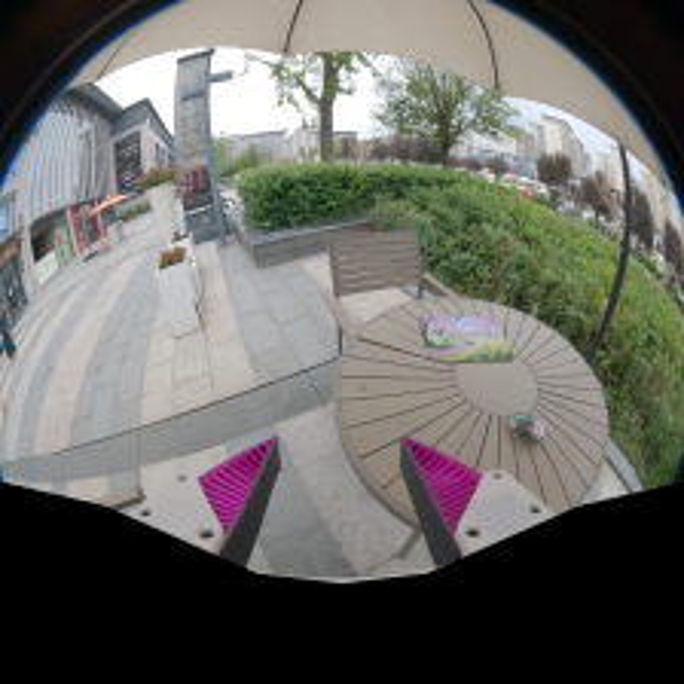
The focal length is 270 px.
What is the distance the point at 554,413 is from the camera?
49.9 cm

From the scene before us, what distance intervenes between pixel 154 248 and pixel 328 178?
4.14m

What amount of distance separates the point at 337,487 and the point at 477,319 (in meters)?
1.02

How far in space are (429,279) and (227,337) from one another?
5.504 feet

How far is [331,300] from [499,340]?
754 mm

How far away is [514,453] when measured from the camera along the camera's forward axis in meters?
0.44

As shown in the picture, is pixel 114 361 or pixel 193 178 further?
pixel 193 178

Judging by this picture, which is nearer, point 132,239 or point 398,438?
point 398,438

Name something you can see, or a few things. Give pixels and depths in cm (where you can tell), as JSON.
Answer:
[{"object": "hedge", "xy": [459, 209]}, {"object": "chair", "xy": [374, 261], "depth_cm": 132.9}, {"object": "round slatted wooden desk", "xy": [413, 392], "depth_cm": 60.3}]

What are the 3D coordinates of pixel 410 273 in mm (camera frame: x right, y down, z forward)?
(372, -369, 1394)

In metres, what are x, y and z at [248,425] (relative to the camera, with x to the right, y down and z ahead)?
(-0.560, 0.509, 1.480)

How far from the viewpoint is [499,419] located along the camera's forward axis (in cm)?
52.0

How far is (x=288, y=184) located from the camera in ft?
10.06

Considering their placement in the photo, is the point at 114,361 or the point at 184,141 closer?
the point at 114,361

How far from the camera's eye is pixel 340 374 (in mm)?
659

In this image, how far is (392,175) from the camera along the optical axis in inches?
140.80

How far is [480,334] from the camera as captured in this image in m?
0.76

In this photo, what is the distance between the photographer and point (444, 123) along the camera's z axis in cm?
435.6
